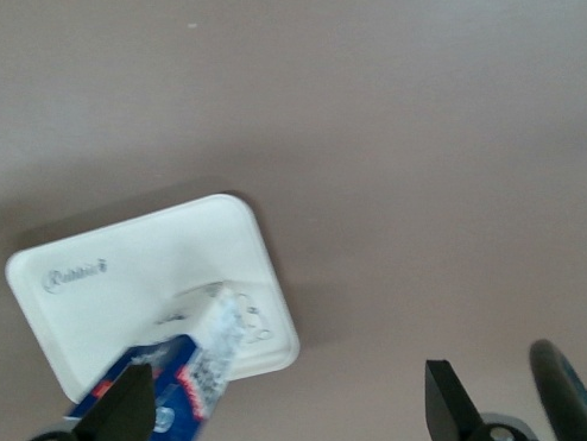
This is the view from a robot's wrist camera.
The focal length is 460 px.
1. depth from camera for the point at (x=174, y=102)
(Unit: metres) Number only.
0.475
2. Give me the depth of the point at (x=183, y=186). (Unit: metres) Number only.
0.501
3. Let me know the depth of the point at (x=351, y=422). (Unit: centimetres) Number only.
57.0
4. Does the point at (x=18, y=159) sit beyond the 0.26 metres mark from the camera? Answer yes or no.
yes
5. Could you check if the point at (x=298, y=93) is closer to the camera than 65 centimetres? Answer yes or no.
yes
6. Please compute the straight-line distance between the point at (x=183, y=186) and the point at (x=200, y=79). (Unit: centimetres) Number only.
11.4
